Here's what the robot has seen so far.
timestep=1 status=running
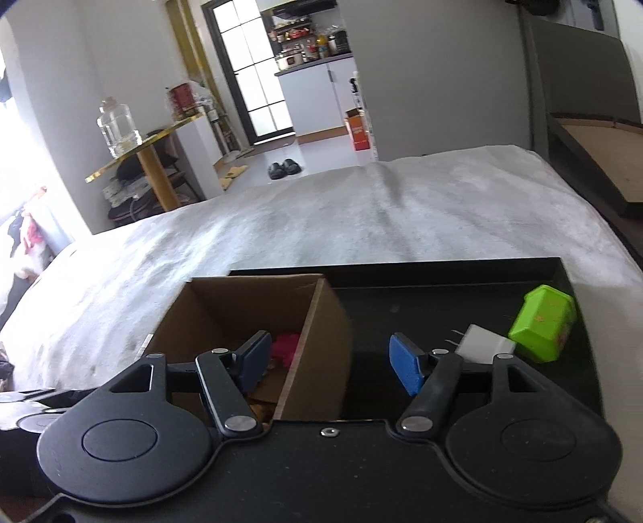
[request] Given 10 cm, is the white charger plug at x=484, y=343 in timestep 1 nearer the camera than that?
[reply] no
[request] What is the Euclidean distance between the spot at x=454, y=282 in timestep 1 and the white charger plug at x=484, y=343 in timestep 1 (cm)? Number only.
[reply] 9
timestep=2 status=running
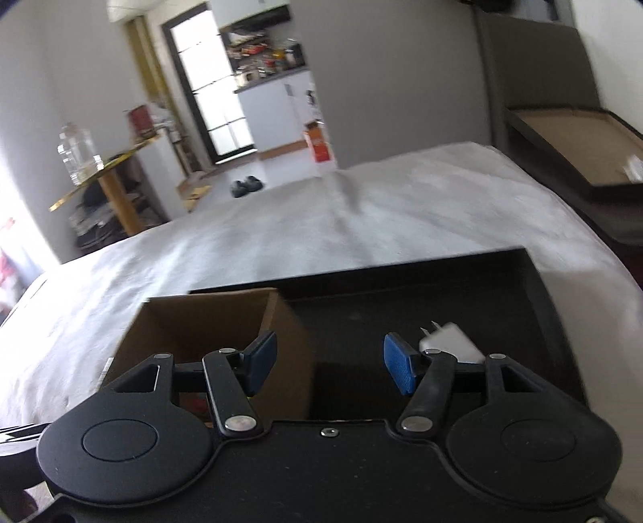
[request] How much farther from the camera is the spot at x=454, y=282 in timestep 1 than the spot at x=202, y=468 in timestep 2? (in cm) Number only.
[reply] 25
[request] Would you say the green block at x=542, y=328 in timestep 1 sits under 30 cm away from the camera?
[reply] yes
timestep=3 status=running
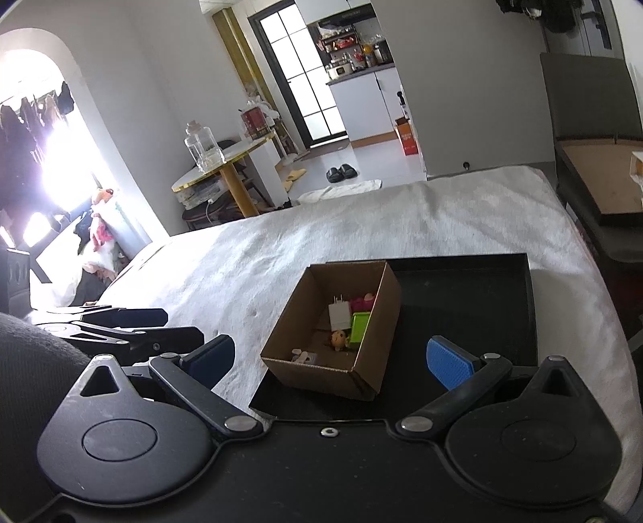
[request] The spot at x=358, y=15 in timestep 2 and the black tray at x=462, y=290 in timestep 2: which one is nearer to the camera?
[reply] black tray at x=462, y=290 in timestep 2
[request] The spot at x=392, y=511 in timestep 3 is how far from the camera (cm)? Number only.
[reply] 3
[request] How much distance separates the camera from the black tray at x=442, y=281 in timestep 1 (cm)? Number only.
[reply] 29
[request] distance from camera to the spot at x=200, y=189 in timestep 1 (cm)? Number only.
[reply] 167
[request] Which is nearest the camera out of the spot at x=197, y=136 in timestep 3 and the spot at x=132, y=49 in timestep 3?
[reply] spot at x=197, y=136 in timestep 3
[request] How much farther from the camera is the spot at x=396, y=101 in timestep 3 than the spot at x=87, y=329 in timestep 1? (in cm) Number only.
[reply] 194
